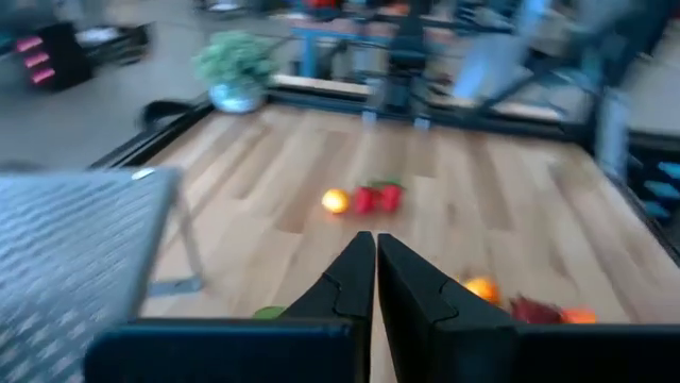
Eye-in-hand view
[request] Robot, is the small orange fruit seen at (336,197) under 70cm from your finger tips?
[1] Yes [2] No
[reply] [1]
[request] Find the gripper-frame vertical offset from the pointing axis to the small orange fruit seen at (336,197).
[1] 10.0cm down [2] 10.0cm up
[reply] [1]
